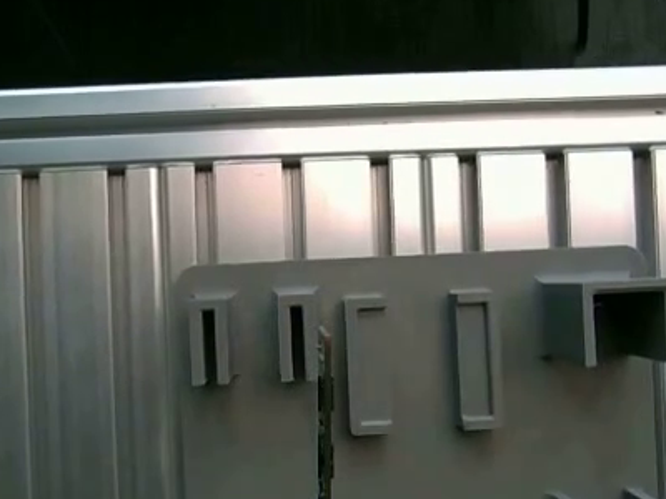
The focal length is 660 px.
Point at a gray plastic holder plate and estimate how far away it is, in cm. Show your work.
Location: (460, 426)
Edges: (184, 470), (654, 450)
Span in the image = sqrt((654 - 184)^2 + (470 - 450)^2) = 470 px
Physical span: about 20.7 cm
Depth = focal length * physical span / span in the image = 660 * 20.7 / 470 = 29.1 cm
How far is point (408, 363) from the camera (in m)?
0.29
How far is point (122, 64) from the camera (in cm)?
110.7
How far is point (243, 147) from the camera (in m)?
0.30
